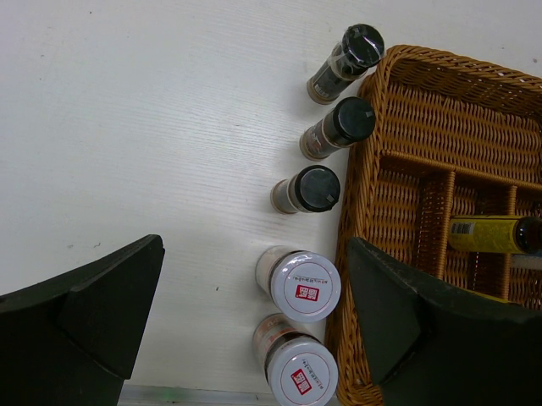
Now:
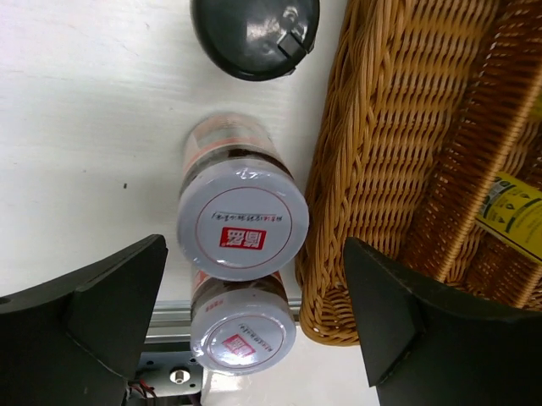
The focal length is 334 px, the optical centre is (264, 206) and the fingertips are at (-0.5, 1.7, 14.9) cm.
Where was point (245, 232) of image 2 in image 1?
[308, 289]
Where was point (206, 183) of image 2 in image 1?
[287, 264]
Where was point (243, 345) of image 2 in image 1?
[304, 380]
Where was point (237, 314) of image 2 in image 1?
[302, 350]
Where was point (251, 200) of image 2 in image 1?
[311, 270]
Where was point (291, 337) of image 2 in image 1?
[335, 378]
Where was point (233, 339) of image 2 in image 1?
[298, 373]
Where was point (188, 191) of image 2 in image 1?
[277, 270]
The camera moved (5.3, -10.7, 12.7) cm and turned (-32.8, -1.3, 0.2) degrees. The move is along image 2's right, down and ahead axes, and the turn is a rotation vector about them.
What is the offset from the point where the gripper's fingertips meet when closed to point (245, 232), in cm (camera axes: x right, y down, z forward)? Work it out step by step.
Match in image 1: (308, 289)
Lens distortion: small
Without the rotation = (308, 289) rotated by (32.8, 1.3, -0.2) degrees = (317, 92)
Parallax in y = 92 - 232 = -140 px
Pixels from centre = 92 - 206 = -114 px
Depth = (focal length · move down - pixels from centre · move ahead) / parallax = (334 · (-10.7) - (-114) · 12.7) / (-140) = (-3573.8 - (-1447.8)) / (-140) = -2126 / (-140) = 15.2 cm
Right of the camera = (x - centre x) · depth / focal length = (245 - 264) · 15.2 / 334 = -0.9 cm
Down from the camera = (y - centre y) · depth / focal length = (232 - 206) · 15.2 / 334 = 1.2 cm
Offset = (right, down, depth) - fingertips = (-0.9, 1.2, 15.2) - (-0.5, 1.7, 14.9) = (-0.4, -0.5, 0.3) cm
Between the fingers? yes
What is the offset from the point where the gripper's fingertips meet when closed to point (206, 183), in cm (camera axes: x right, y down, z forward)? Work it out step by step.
Match in image 1: (287, 264)
Lens distortion: small
Without the rotation = (287, 264) rotated by (32.8, 1.3, -0.2) degrees = (297, 64)
Parallax in y = 64 - 183 = -119 px
Pixels from centre = 64 - 206 = -142 px
Depth = (focal length · move down - pixels from centre · move ahead) / parallax = (334 · (-10.7) - (-142) · 12.7) / (-119) = (-3573.8 - (-1803.4)) / (-119) = -1770.4 / (-119) = 14.9 cm
Right of the camera = (x - centre x) · depth / focal length = (206 - 264) · 14.9 / 334 = -2.6 cm
Down from the camera = (y - centre y) · depth / focal length = (183 - 206) · 14.9 / 334 = -1.0 cm
Offset = (right, down, depth) - fingertips = (-2.6, -1.0, 14.9) - (-0.5, 1.7, 14.9) = (-2.1, -2.7, 0.0) cm
Between the fingers? no
